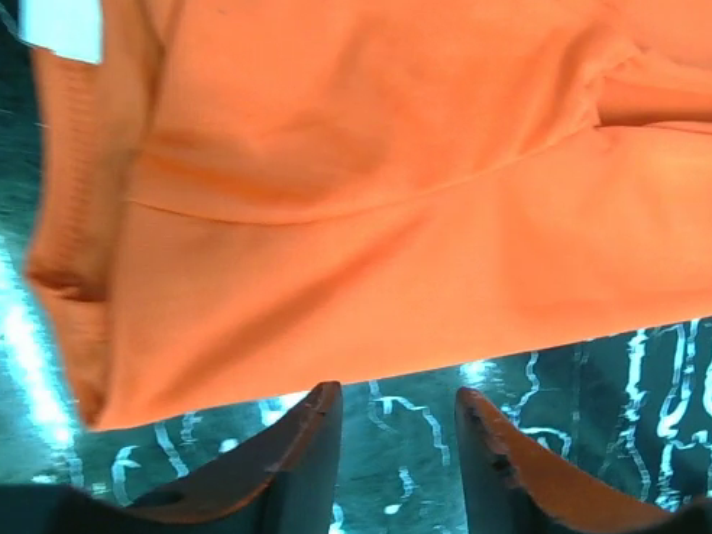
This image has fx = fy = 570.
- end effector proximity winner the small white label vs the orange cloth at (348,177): The orange cloth
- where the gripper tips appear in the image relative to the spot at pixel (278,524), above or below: Above
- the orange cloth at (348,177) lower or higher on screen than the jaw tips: Higher
